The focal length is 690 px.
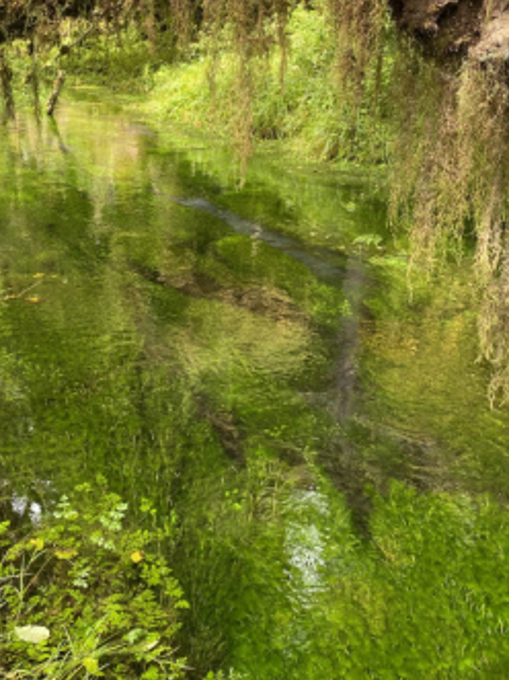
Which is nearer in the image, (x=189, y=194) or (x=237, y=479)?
(x=237, y=479)

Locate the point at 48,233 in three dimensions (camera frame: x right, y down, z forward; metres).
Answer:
(-1.81, -0.93, 5.87)

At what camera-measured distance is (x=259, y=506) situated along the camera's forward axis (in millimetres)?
2963

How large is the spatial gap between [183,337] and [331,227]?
2.53 m

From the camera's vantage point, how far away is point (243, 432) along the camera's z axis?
3435 millimetres

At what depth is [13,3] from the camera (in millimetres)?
3251

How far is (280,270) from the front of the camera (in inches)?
208

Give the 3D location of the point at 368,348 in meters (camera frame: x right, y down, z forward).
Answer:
(0.66, 0.03, 4.20)

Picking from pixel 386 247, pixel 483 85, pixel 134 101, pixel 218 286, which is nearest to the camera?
pixel 483 85

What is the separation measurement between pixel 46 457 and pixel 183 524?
28.5 inches

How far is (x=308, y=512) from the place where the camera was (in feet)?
9.68

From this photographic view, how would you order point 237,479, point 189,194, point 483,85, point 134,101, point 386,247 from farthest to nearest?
1. point 134,101
2. point 189,194
3. point 386,247
4. point 237,479
5. point 483,85

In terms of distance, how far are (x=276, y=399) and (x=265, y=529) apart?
0.94m

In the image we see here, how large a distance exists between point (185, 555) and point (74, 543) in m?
0.41

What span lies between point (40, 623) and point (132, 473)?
906 mm

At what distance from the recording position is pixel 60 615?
7.43 feet

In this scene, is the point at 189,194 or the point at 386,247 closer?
the point at 386,247

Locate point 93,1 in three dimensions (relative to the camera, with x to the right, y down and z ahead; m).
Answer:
(-0.80, -1.69, 3.22)

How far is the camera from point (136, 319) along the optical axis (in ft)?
14.5

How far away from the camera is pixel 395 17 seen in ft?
9.30

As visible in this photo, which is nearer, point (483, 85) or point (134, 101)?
point (483, 85)

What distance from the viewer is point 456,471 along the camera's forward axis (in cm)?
322

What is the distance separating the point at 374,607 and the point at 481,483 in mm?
879
